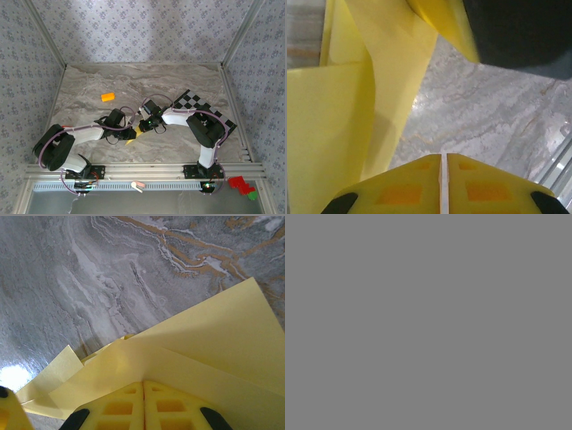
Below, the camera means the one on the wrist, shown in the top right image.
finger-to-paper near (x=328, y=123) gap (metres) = 0.044
